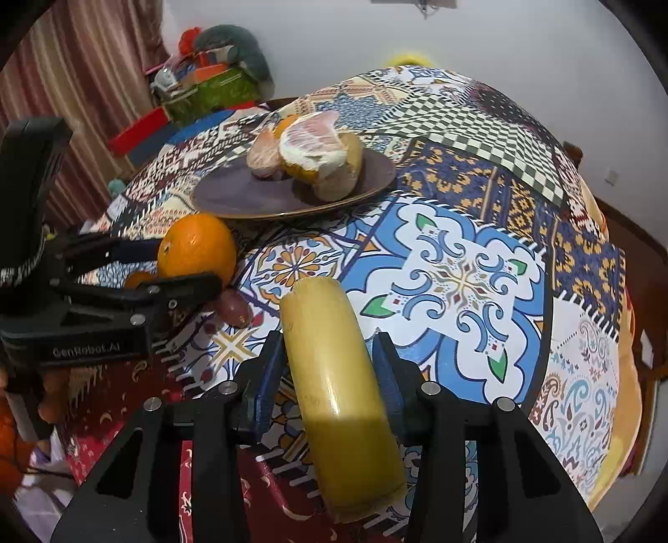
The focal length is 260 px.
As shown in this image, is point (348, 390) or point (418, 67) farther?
point (418, 67)

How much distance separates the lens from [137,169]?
796 millimetres

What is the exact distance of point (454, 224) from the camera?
0.166m

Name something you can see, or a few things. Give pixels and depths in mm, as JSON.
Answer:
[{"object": "banana", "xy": [334, 376], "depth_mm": 90}]

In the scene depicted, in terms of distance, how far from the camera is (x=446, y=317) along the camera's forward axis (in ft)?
0.414

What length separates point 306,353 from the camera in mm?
98

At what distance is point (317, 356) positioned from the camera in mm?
96

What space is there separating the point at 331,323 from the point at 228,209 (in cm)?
15.0

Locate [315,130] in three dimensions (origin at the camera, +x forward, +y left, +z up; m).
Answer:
(0.193, 0.009, 0.124)

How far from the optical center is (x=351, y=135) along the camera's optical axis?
0.764 ft

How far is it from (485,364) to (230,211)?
209 mm

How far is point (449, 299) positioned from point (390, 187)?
4.51 inches

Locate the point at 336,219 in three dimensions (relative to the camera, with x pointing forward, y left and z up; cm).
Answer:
(18.4, -0.7, 4.1)

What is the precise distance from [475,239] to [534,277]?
0.052 metres

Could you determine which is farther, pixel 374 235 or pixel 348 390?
pixel 374 235

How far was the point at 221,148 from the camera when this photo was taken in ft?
1.000

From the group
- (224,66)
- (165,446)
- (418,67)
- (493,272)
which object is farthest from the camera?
(224,66)

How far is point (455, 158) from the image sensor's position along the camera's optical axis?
22.5 centimetres
